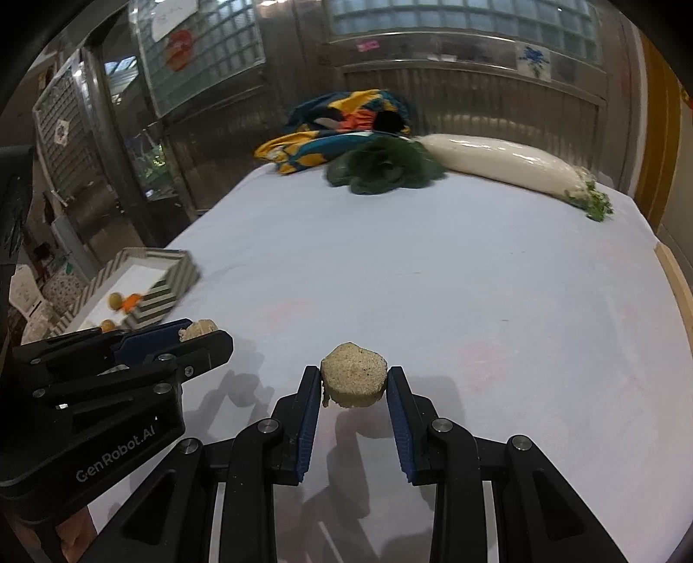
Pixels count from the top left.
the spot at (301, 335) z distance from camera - 19.7 centimetres
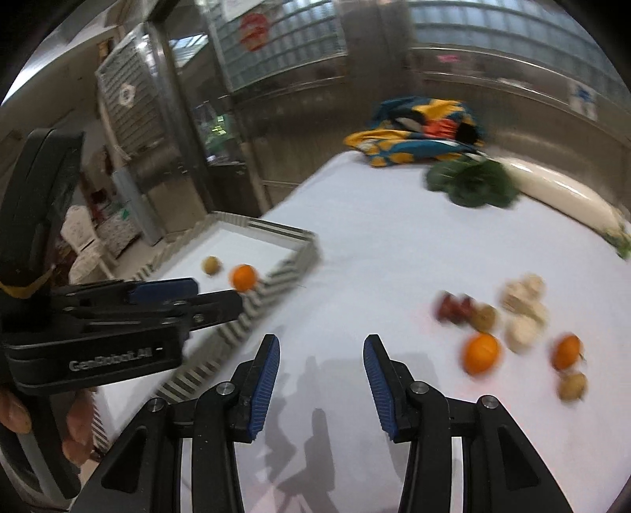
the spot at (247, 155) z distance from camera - 109.3 centimetres
